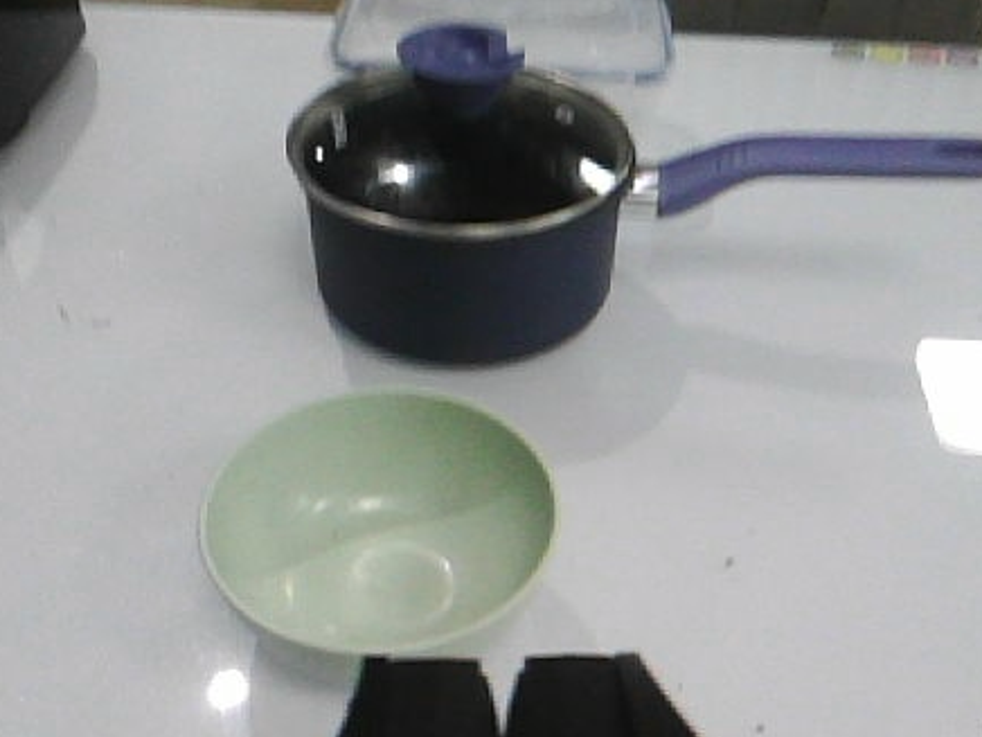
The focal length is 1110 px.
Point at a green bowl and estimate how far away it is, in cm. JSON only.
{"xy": [381, 524], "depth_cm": 49.1}
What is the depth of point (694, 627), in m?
0.452
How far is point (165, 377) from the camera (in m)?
0.555
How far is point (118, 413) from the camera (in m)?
0.536
